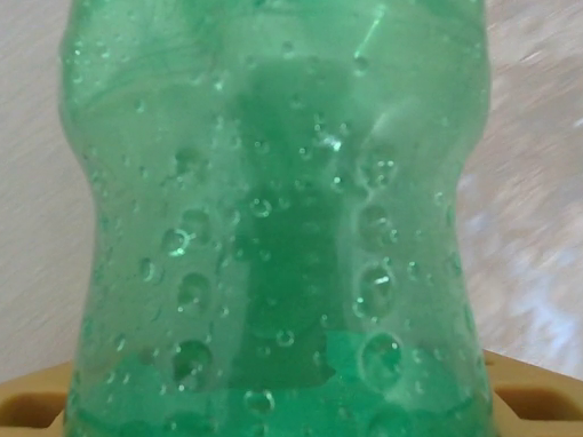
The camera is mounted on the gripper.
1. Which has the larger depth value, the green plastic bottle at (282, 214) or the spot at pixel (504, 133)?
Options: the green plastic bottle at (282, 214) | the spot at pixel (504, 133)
the spot at pixel (504, 133)
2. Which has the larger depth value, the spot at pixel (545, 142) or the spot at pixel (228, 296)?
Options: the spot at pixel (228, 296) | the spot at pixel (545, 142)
the spot at pixel (545, 142)
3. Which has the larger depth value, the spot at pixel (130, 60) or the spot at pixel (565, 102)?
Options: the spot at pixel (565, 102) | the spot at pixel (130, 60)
the spot at pixel (565, 102)
